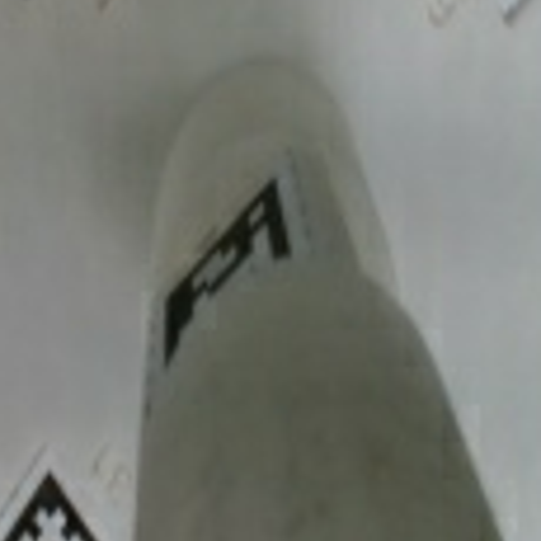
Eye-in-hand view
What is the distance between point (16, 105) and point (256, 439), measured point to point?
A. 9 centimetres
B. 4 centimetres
A.
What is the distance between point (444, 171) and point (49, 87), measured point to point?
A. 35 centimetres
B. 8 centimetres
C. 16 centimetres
B.
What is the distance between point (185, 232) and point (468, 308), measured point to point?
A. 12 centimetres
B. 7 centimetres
B.
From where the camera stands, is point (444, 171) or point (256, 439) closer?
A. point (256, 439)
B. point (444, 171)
A.
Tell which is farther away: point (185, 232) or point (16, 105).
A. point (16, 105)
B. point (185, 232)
A.
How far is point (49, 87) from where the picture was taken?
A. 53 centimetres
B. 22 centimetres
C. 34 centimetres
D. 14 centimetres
D.
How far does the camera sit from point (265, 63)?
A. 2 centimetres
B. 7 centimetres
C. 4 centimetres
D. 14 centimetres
D.
